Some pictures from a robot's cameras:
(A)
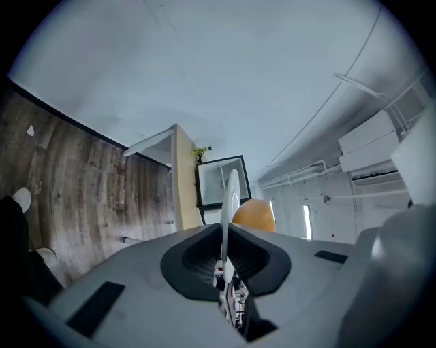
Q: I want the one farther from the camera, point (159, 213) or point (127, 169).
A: point (159, 213)
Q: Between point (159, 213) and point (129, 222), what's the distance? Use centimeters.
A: 46.5
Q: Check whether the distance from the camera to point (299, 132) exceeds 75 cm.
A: Yes
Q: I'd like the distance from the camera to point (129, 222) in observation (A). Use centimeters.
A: 78.5
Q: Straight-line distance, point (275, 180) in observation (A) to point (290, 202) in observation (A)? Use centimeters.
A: 138.6
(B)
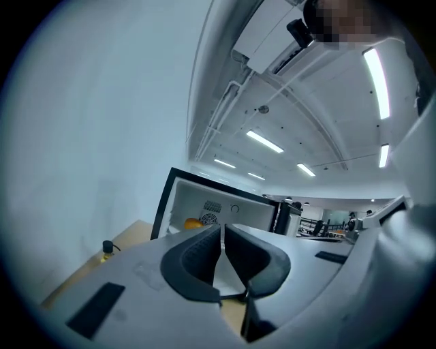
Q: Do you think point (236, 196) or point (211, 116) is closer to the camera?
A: point (236, 196)
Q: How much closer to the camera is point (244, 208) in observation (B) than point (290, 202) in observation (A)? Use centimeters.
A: 318.5
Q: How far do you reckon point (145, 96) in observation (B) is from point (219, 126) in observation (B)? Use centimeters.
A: 215.1
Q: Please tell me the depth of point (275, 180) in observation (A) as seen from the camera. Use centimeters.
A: 342.7
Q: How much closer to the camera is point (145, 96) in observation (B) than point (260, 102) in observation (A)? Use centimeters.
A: 30.9
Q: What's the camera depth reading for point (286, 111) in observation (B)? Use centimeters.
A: 203.3
